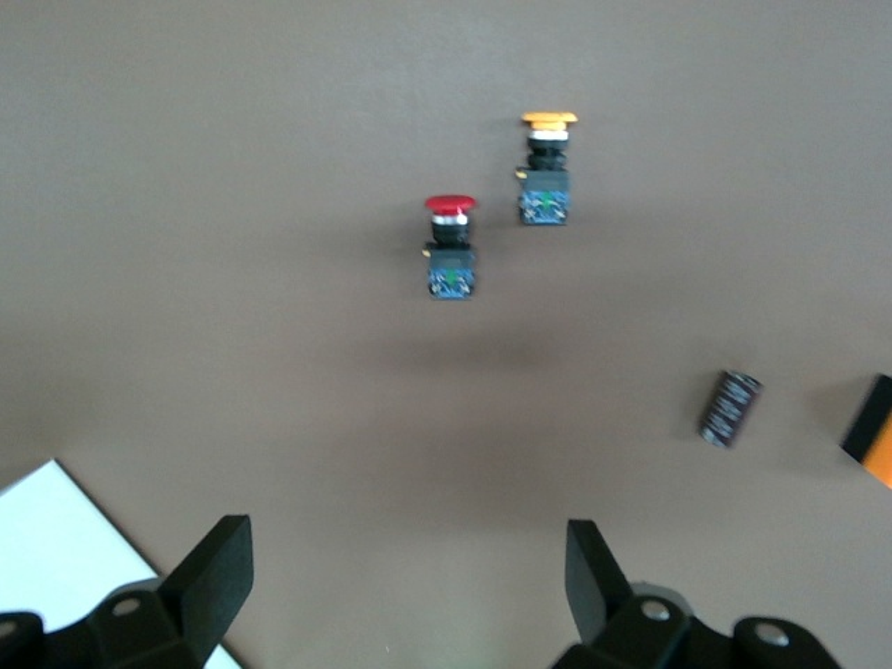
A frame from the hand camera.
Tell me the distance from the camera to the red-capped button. 40.5 centimetres.
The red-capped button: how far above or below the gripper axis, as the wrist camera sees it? 12.9 centimetres up.
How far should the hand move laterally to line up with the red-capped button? 0.9 centimetres to the right.
